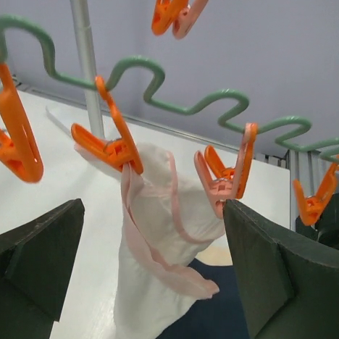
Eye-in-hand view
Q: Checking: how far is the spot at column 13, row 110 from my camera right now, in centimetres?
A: 12.7 cm
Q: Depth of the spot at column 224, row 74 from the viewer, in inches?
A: 23.6 in
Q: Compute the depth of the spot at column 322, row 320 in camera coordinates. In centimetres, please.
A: 6.4 cm
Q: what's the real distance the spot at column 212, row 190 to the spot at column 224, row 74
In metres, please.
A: 0.463 m
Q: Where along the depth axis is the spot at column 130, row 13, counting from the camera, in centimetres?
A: 57.3 cm
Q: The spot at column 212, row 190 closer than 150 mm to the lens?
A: no
